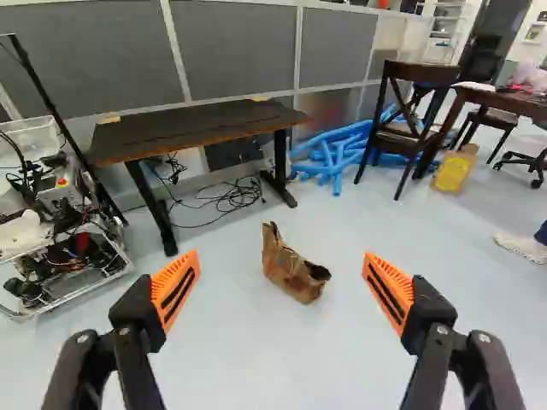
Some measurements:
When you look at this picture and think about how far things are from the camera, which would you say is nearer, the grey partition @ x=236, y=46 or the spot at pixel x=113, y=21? the spot at pixel x=113, y=21
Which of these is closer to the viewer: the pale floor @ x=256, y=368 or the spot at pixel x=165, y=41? the pale floor @ x=256, y=368
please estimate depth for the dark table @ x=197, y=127 roughly 105.4 centimetres
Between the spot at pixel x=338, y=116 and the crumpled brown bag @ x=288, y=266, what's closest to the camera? the crumpled brown bag @ x=288, y=266
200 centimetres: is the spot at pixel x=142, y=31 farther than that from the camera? no
